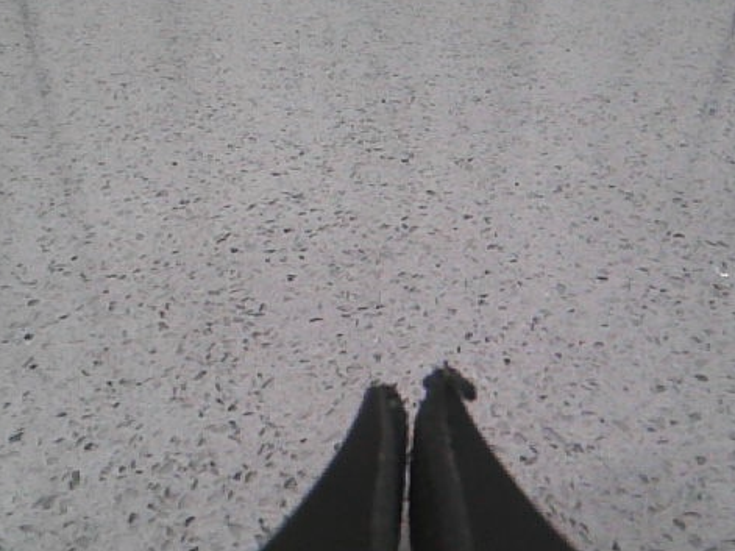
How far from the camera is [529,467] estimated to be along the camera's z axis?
6.51 inches

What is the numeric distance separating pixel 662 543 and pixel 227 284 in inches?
4.94

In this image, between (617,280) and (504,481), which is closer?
(504,481)

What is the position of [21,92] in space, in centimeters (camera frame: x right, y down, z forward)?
(-13.9, -7.4, 31.5)

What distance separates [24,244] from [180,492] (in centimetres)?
10.7

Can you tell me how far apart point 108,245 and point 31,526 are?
93 mm

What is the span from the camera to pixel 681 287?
209 millimetres

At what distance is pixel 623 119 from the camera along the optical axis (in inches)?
11.25

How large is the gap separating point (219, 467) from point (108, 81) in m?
0.209

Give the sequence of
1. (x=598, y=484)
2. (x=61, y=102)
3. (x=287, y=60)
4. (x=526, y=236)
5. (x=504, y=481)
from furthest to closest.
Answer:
(x=287, y=60), (x=61, y=102), (x=526, y=236), (x=598, y=484), (x=504, y=481)

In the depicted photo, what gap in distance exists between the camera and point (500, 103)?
0.979 feet

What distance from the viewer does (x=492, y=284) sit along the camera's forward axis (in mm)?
212

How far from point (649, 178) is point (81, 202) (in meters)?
0.186

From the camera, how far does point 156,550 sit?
0.505 ft

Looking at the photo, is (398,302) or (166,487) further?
(398,302)

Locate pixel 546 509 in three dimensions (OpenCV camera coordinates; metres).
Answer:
(0.036, 0.047, 0.158)

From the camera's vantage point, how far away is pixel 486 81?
0.316 m

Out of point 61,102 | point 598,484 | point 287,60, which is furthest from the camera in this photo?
point 287,60

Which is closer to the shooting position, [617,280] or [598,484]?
[598,484]

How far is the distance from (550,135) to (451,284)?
0.314 feet

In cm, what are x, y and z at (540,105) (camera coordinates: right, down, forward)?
(6.9, -6.7, 29.8)

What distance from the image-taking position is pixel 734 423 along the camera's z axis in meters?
0.172

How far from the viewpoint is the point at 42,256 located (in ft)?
0.747
